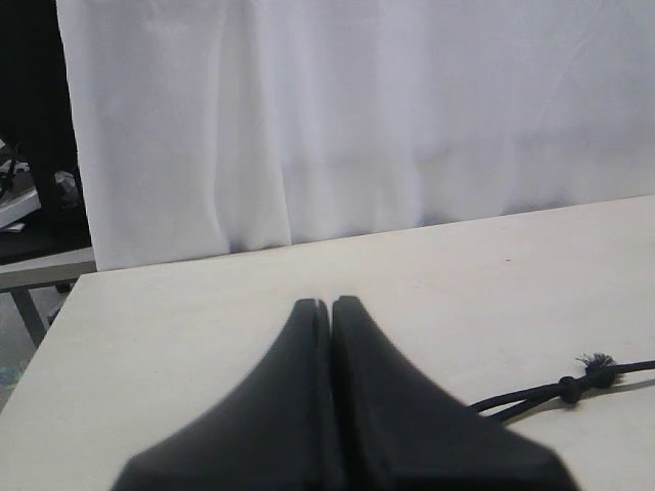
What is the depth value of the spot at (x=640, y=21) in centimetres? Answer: 68.4 centimeters
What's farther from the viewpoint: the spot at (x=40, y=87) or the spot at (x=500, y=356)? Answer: The spot at (x=40, y=87)
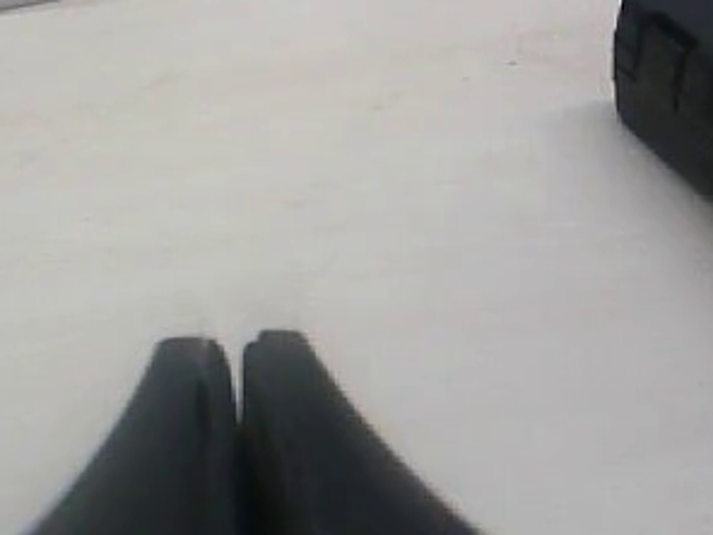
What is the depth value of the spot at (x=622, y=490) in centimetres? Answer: 35.9 centimeters
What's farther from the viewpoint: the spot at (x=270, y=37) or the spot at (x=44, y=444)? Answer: The spot at (x=270, y=37)
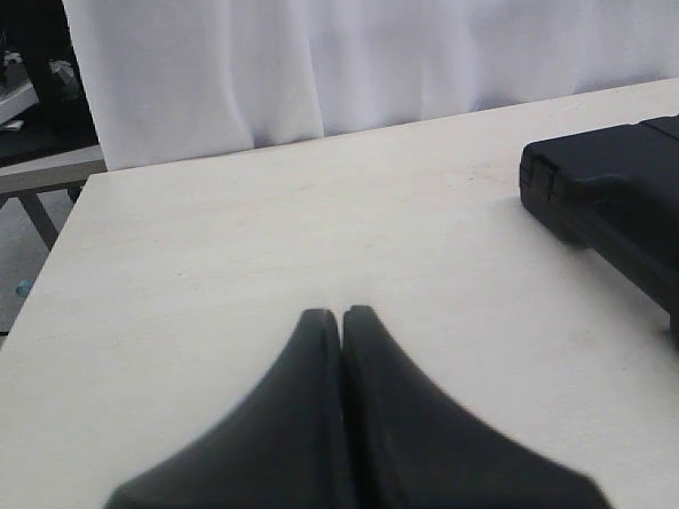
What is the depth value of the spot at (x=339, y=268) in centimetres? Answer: 46.1 centimeters
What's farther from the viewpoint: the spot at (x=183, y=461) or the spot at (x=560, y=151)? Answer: The spot at (x=560, y=151)
